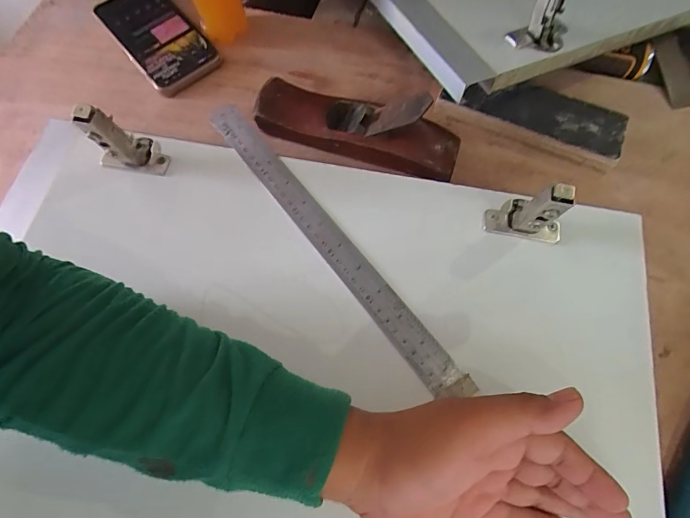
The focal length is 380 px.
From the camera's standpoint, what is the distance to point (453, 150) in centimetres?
34.8

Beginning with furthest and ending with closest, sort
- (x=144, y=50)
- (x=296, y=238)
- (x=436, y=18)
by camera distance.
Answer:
(x=144, y=50) → (x=436, y=18) → (x=296, y=238)

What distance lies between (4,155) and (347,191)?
347 millimetres

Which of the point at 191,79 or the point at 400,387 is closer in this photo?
the point at 400,387

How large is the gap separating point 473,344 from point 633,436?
12.3 cm

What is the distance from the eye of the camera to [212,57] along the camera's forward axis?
16.22 inches

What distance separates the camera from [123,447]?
0.683 feet

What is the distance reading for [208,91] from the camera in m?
0.41

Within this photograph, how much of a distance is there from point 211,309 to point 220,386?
95 mm

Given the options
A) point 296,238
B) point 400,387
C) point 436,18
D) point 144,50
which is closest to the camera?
point 400,387

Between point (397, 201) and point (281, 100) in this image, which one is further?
point (281, 100)

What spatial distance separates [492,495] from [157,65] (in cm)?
49.0

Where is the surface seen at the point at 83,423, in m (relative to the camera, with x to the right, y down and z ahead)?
(-0.142, 0.090, 0.209)

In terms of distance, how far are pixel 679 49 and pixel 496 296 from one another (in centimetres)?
37.1

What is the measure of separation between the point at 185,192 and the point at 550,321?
31.8 cm

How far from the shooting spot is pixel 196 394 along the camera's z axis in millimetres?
215

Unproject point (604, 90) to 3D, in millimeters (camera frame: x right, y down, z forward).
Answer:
(273, -177, 404)

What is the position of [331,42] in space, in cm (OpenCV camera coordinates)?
(-1.5, -24.7, 43.9)

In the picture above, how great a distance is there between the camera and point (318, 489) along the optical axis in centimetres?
20.4

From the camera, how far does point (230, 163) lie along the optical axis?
346 mm

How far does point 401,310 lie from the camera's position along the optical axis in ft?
0.98

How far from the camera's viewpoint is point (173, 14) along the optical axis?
43.7cm

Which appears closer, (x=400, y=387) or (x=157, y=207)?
(x=400, y=387)
